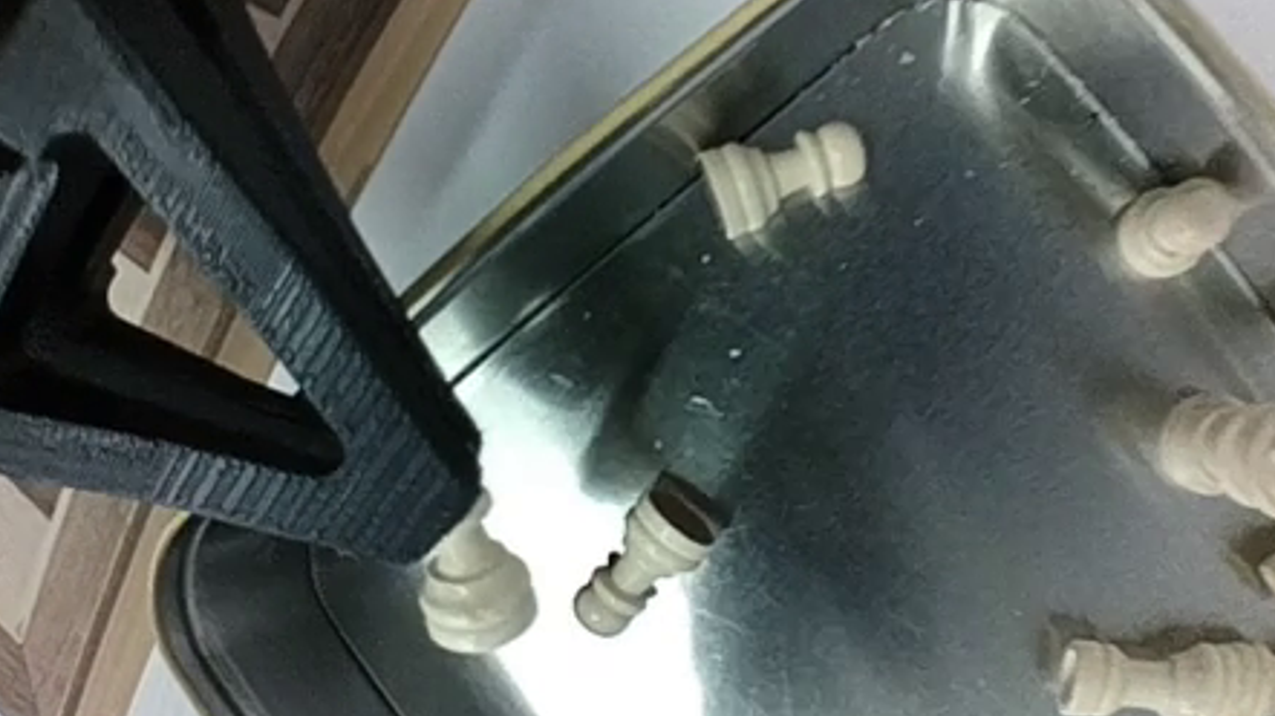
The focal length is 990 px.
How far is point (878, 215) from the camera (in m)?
0.178
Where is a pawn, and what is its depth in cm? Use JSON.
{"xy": [754, 180], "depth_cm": 16.7}
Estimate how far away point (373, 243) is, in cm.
20.1
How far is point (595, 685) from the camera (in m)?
0.182
